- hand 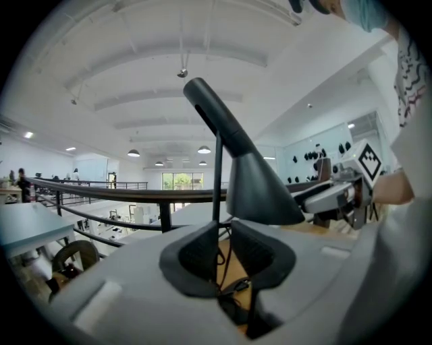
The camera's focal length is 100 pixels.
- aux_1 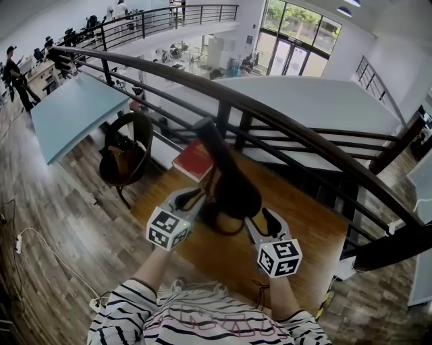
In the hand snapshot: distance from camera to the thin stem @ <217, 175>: 0.16 m.
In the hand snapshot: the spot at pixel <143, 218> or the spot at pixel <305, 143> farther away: The spot at pixel <143, 218>.
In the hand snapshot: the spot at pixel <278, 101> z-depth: 1.58 m.
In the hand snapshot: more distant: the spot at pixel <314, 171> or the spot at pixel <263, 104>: The spot at pixel <314, 171>.
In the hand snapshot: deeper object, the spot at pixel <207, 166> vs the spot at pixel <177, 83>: The spot at pixel <207, 166>.
